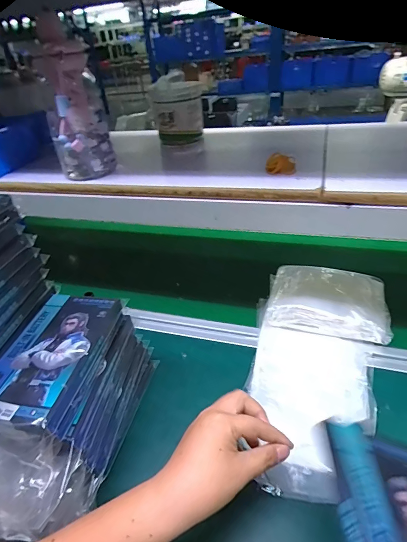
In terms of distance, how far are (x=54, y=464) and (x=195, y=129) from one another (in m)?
0.501

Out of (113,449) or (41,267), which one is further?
(41,267)

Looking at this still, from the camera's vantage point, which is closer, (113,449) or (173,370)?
(113,449)

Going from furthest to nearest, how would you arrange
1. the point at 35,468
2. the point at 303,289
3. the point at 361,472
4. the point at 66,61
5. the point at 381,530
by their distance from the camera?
the point at 303,289 → the point at 66,61 → the point at 35,468 → the point at 361,472 → the point at 381,530

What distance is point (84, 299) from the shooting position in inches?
16.51

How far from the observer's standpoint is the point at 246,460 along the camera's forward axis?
291 millimetres

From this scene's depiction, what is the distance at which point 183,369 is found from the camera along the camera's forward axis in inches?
19.09

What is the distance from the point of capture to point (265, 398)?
1.366ft

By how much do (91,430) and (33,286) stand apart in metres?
0.186

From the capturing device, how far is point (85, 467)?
1.058 feet

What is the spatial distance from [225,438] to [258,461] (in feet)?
0.136

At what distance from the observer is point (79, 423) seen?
0.323m

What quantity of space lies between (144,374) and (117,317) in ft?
0.341

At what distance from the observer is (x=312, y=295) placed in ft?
1.702

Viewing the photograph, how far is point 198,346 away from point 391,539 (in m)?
0.333

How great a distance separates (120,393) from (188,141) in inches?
16.18

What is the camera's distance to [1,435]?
0.990 feet

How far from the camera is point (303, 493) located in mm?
339

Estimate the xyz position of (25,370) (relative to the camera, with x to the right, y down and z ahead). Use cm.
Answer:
(-17.7, 10.0, 33.3)

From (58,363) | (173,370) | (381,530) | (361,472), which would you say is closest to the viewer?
(381,530)

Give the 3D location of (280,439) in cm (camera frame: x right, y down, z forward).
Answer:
(7.3, 16.0, 31.6)

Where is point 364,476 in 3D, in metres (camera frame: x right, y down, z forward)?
(0.112, 0.143, 0.232)

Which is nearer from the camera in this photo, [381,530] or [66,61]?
[381,530]
